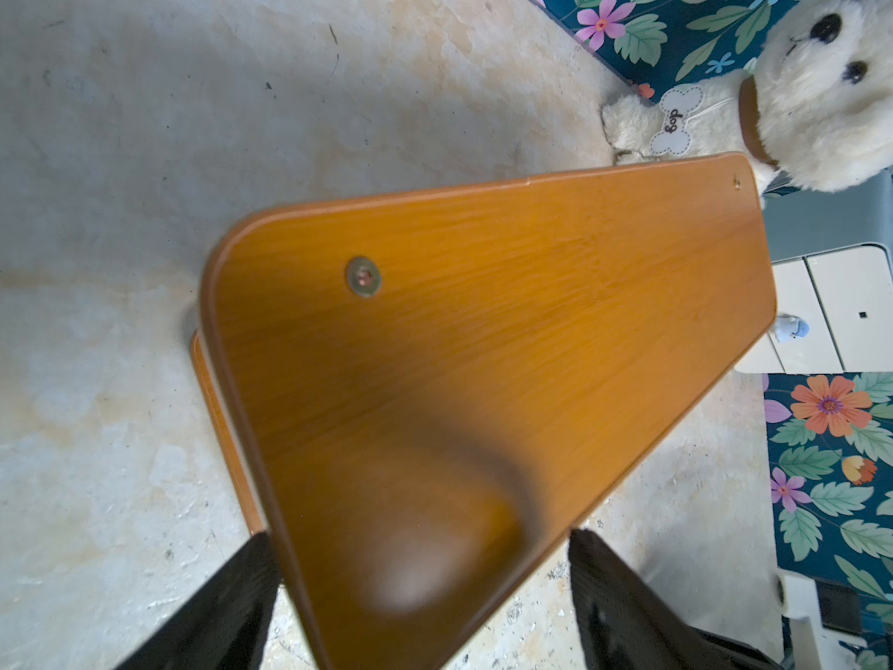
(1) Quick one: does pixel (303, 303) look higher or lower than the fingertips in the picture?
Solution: higher
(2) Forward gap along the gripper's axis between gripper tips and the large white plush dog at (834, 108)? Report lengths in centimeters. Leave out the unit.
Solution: 25.8
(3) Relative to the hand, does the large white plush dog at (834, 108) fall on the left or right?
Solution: right
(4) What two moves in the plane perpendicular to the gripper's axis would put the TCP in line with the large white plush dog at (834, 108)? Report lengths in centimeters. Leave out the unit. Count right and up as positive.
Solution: 30.0, 10.5
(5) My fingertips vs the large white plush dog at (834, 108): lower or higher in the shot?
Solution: lower
